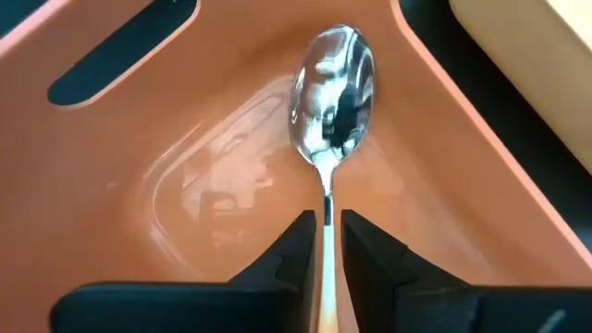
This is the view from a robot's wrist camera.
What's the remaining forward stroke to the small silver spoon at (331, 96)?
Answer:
11 mm
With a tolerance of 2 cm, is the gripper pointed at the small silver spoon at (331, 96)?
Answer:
No
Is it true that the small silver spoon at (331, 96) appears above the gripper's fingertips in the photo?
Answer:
Yes
